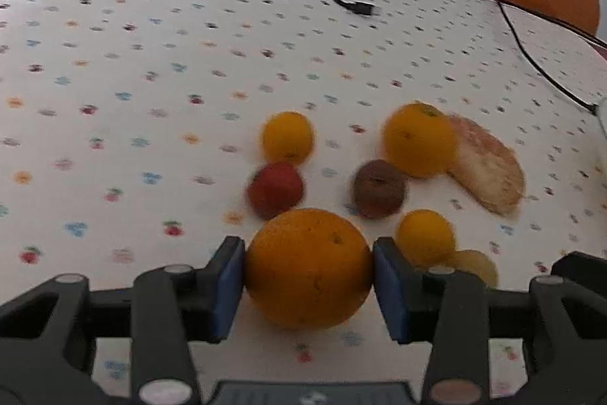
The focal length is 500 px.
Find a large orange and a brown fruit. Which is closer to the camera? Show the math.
Large orange: at (308, 269), depth ≈ 12.8 cm
Brown fruit: at (379, 189), depth ≈ 21.3 cm
Depths: 12.8 < 21.3
Closer: large orange
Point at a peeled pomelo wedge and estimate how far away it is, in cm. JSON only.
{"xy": [488, 162], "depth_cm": 25.8}
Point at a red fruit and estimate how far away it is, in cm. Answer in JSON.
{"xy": [276, 190], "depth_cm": 19.2}
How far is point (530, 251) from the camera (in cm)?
23.4
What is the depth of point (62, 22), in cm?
27.1
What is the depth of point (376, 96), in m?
0.309
